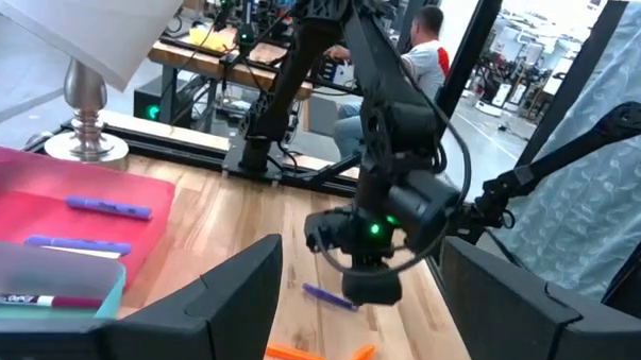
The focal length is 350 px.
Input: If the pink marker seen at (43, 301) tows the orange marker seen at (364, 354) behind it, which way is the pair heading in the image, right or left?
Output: left
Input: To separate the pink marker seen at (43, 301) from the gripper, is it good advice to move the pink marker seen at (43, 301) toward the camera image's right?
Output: no
